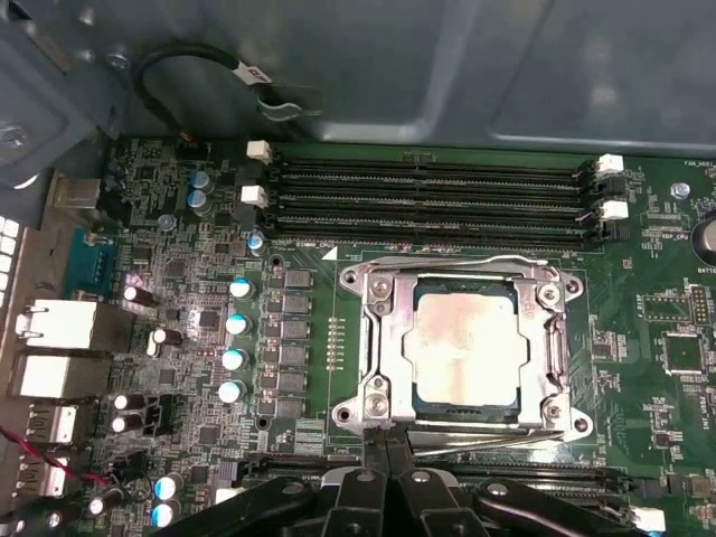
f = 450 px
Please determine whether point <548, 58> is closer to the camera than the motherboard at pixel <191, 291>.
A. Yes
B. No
A.

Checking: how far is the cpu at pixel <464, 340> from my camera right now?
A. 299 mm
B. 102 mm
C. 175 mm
C.

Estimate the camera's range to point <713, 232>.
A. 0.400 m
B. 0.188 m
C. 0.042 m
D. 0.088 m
B.

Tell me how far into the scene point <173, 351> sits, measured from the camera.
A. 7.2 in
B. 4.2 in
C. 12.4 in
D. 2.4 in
A.

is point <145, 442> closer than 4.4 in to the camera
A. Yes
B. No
B.

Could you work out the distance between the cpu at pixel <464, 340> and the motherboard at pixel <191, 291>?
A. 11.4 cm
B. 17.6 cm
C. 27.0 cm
A.

